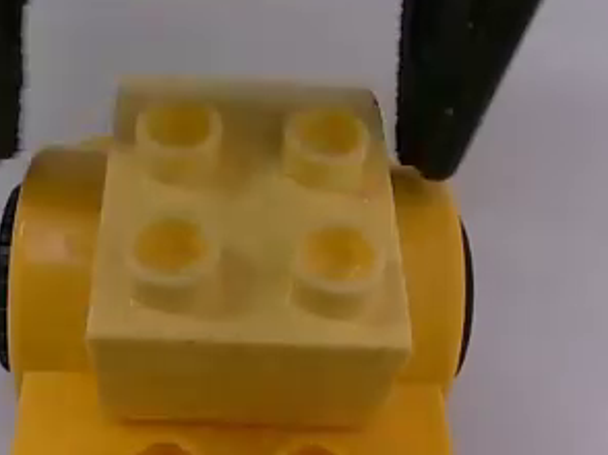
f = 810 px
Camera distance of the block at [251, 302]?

8.2 cm.

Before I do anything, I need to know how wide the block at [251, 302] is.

3.2 cm.

